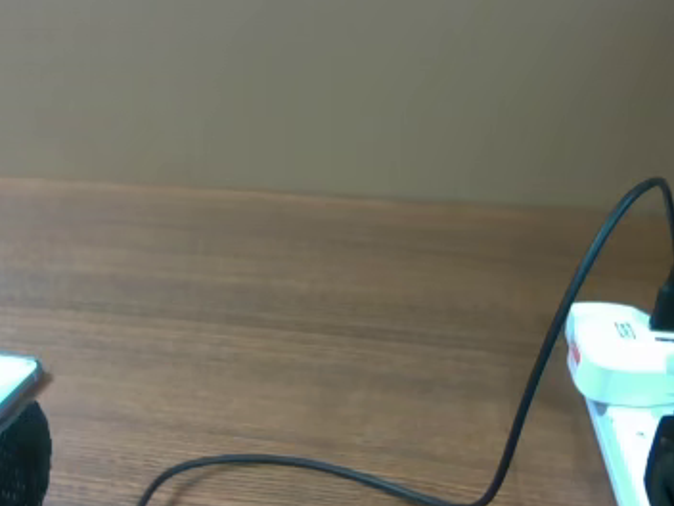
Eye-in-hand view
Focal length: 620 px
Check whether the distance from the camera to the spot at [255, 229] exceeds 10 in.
Yep.
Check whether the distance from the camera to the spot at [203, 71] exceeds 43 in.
Nope.
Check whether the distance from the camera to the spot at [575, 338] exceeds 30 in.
Nope.
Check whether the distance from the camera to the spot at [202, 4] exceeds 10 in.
Yep.
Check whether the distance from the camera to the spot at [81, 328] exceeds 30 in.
Nope.
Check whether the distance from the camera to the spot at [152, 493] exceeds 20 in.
Nope.
